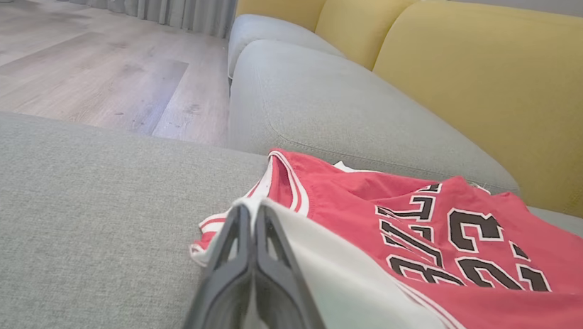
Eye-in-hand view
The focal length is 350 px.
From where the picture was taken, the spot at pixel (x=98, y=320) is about 16cm away.
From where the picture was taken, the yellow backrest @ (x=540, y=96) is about 81cm away.
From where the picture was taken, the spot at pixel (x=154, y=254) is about 21cm away.
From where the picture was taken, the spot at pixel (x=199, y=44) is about 285cm away.
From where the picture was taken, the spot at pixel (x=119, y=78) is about 161cm away.
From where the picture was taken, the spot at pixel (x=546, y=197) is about 74cm away.
